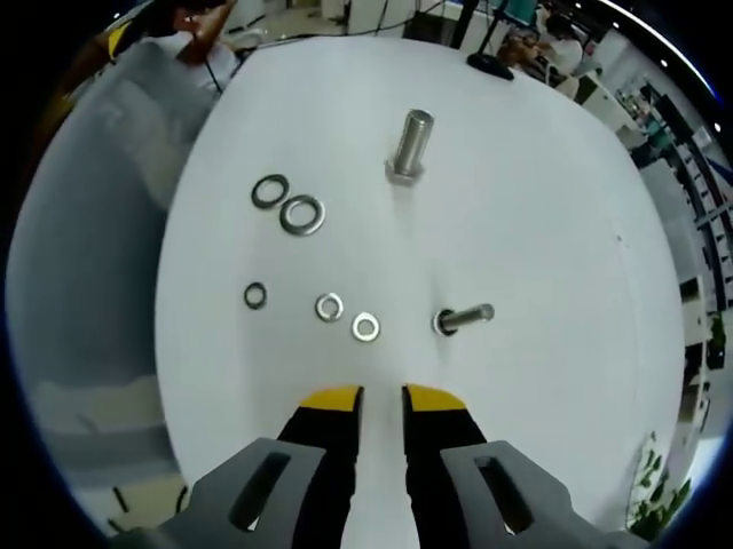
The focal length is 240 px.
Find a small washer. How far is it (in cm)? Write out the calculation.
Pixel: (364, 317)
Edge pixels: (365, 312), (365, 341)
Size in pixels = 341 − 312 = 29 px
Physical size ≈ 1.9 cm
Distance from the camera = focal length × physical size ÷ size in pixels = 240 × 1.9 ÷ 29 = 15.7 cm
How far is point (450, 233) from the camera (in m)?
0.183
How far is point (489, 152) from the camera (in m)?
0.220
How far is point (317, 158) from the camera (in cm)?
18.9
